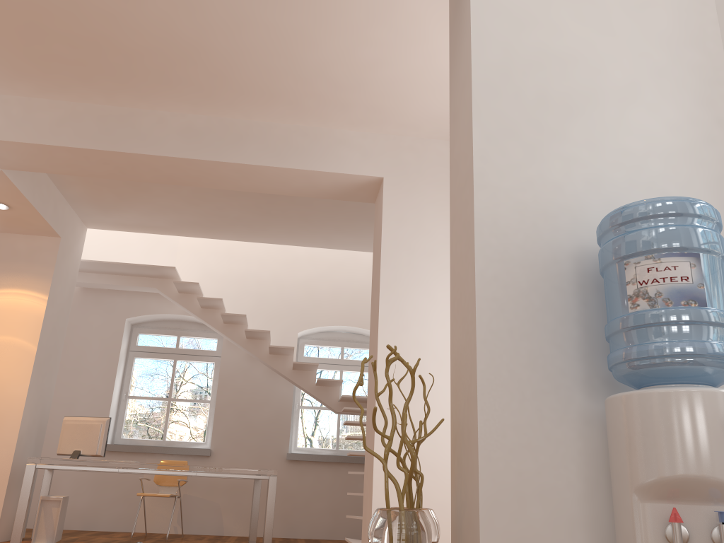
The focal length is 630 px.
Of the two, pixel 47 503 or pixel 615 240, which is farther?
pixel 47 503

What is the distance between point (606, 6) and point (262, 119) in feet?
9.87

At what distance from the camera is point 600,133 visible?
248cm

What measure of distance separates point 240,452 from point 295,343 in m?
1.57

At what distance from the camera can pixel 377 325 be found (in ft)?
15.4

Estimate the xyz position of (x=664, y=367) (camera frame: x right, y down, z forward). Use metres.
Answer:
(0.86, 0.27, 1.78)

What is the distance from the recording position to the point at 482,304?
2189 mm

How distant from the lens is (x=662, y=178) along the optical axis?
2.45 metres

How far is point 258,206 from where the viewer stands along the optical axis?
6.64 meters

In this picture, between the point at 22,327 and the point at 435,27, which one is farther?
the point at 22,327

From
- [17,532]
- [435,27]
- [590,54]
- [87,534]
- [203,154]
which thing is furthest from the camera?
[87,534]

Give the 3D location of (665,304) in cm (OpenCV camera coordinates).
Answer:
(88, 10, 183)

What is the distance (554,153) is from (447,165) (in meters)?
2.78

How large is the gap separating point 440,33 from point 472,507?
10.0ft

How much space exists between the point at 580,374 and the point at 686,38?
1601 millimetres

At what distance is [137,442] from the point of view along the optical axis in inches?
323

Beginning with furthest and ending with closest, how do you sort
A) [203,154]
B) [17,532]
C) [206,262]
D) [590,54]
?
[206,262] > [17,532] > [203,154] > [590,54]

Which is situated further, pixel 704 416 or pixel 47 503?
pixel 47 503

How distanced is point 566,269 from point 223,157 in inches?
133

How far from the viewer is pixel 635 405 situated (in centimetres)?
178

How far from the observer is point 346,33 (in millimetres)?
4074

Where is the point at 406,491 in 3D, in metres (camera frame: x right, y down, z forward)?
(0.16, 0.78, 2.21)

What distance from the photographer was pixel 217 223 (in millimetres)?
7124
